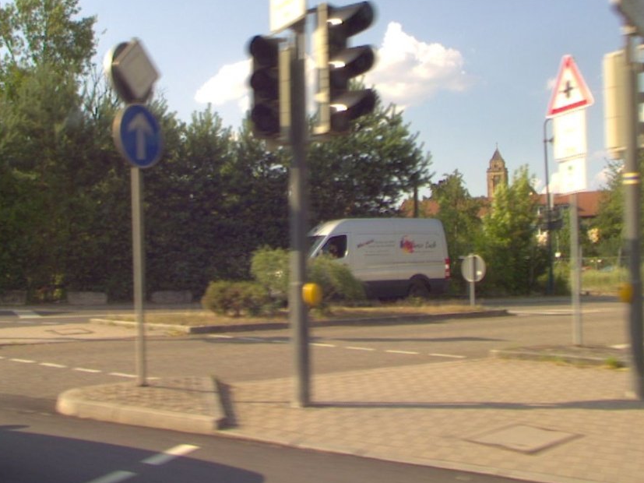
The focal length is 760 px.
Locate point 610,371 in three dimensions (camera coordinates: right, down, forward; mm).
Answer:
(3415, 1491, 9553)

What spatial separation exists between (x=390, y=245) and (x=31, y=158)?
11.4 metres

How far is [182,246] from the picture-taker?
24.6 m

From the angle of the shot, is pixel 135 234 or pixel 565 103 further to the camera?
pixel 135 234

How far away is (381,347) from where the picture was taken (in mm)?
11942

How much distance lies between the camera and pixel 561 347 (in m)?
11.7

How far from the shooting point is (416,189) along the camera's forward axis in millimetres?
28395

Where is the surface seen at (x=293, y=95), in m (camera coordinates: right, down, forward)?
(-0.27, -1.30, 7.09)

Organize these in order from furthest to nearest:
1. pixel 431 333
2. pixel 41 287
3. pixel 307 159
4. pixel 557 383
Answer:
pixel 41 287
pixel 431 333
pixel 557 383
pixel 307 159

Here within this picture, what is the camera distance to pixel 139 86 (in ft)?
23.6

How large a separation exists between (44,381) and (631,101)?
6.75 metres

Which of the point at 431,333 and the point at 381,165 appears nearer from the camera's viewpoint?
the point at 431,333

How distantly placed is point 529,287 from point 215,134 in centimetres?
1395

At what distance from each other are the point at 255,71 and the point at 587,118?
5.07 metres

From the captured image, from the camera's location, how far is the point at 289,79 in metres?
7.37

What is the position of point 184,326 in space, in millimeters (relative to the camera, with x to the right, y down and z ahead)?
(-2534, 1489, 13812)

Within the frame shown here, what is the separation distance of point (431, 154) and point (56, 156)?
13.8 meters

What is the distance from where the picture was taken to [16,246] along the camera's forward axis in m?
22.7

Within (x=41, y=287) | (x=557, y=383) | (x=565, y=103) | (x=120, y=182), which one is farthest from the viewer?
(x=120, y=182)

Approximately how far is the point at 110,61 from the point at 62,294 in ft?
57.4

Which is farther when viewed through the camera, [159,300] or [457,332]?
[159,300]

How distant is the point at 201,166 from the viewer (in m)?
25.2

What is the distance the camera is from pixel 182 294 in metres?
24.6
